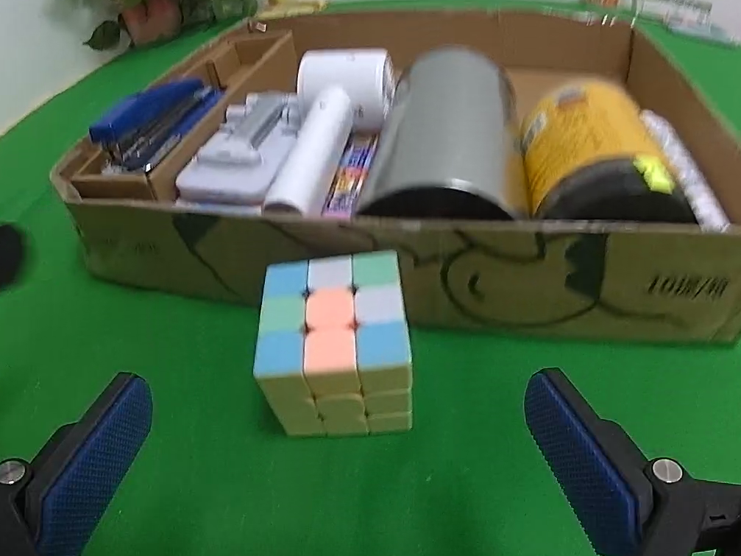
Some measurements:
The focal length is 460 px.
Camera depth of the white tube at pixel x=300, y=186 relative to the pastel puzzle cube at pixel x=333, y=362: farther.
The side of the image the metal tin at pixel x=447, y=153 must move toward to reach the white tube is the left.
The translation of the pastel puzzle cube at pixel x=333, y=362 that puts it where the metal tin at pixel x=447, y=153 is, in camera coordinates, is 2.1 in right, 3.4 in up and 2.2 in forward.
